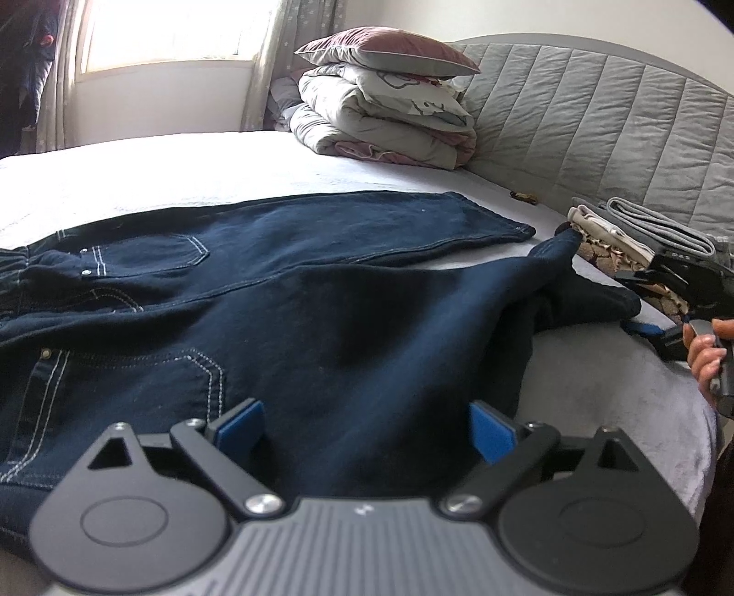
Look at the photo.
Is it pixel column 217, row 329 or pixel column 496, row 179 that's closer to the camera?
pixel column 217, row 329
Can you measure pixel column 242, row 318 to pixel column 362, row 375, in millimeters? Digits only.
82
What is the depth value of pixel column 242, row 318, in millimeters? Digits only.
201
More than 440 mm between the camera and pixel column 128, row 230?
nope
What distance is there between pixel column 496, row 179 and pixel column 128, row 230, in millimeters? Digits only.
1043
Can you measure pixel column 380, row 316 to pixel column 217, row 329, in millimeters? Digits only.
103
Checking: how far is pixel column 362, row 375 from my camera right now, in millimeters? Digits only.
183
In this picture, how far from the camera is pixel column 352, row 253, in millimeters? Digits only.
311
